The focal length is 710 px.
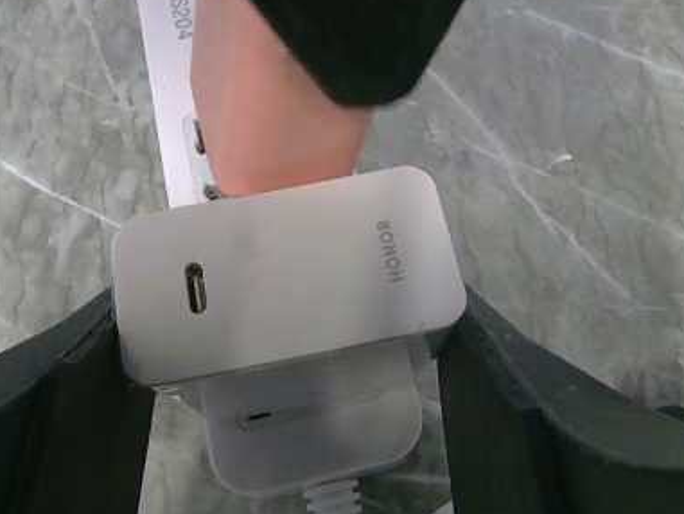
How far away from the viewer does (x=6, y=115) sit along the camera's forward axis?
22.5 cm

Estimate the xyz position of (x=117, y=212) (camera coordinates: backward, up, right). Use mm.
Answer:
(-212, 13, -68)

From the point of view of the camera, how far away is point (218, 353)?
4.28 inches

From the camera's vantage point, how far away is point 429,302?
0.110 m

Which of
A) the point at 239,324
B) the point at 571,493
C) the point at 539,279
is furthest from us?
the point at 539,279

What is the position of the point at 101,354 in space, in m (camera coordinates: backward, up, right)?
(-0.102, -0.014, -0.035)

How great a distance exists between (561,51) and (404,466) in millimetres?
137

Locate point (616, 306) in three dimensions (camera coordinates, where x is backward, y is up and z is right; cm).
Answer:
(-19.6, -1.3, 7.6)

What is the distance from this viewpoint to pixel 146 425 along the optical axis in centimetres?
12.5

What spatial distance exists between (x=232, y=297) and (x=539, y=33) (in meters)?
0.161

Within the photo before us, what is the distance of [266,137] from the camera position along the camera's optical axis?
11.2 cm

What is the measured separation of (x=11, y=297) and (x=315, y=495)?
0.358 feet

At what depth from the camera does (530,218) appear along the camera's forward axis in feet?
0.674

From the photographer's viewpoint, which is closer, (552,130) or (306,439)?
(306,439)

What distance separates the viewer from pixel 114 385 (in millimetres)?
107

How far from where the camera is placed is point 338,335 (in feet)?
0.357

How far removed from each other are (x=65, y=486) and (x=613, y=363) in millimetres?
148

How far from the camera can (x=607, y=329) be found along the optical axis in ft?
0.638

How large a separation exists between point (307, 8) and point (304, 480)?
10.7 cm

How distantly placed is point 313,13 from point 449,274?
4.8 cm

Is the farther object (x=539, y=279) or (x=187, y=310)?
(x=539, y=279)

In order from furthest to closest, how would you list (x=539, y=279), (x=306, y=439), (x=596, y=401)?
1. (x=539, y=279)
2. (x=306, y=439)
3. (x=596, y=401)
